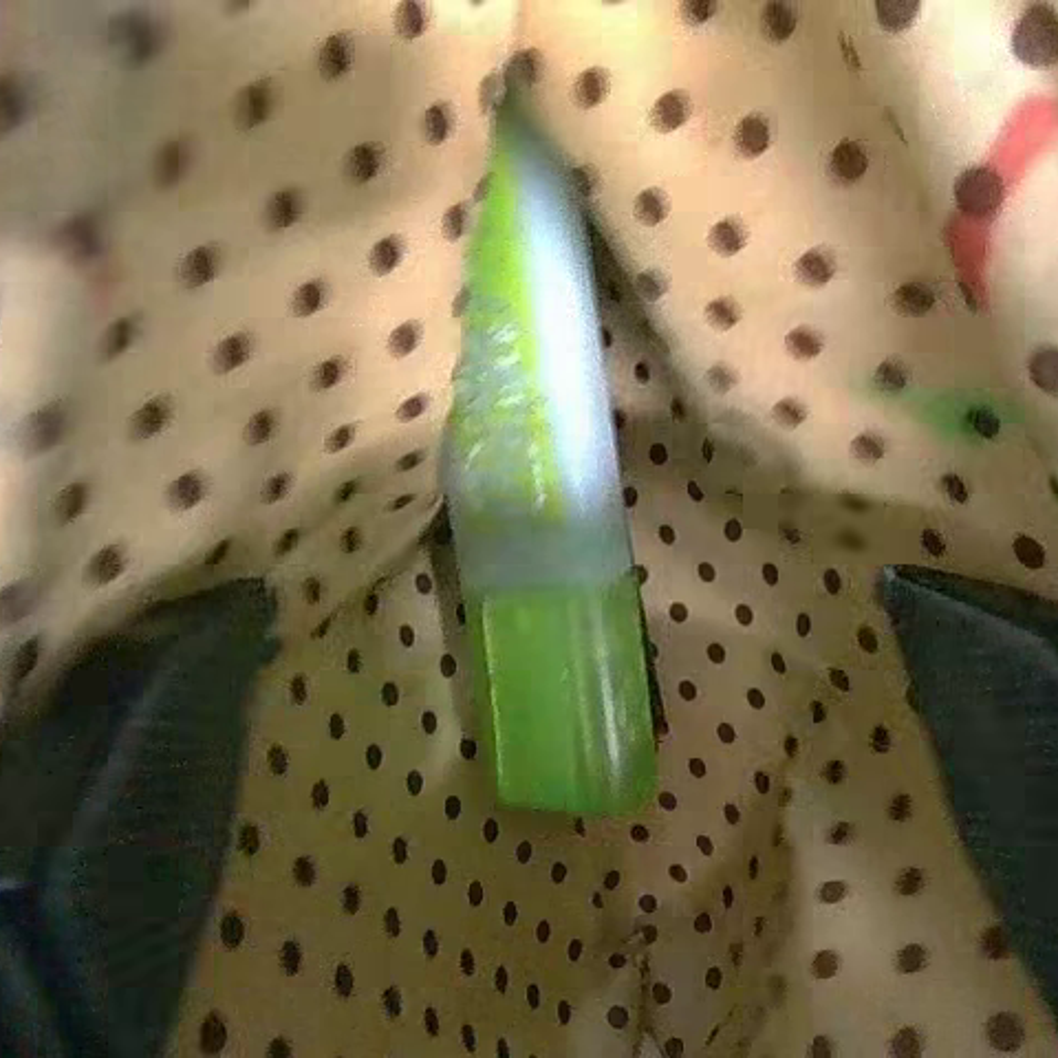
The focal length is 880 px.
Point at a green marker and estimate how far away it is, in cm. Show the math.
Pixel: (536, 505)
Endpoints: (447, 474), (617, 450)
Span in pixels = sqrt((617 - 447)^2 + (474 - 450)^2) = 172 px
Physical span: about 2.3 cm
Depth = focal length * physical span / span in pixels = 880 * 2.3 / 172 = 11.8 cm
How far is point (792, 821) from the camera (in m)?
0.125
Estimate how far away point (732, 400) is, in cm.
11.3
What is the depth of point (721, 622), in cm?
13.8
